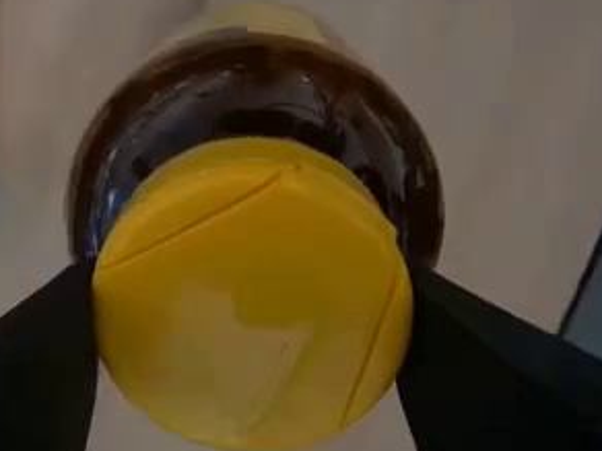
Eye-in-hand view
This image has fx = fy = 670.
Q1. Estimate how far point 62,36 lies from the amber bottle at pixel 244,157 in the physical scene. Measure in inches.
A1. I'd say 9.2 in.

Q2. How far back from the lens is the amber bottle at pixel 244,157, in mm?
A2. That's 88 mm.

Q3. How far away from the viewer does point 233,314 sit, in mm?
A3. Approximately 90 mm.

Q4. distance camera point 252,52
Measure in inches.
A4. Roughly 4.3 in from the viewpoint.

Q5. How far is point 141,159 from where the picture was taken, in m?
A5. About 0.107 m.

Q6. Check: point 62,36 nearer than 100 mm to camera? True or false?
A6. False.

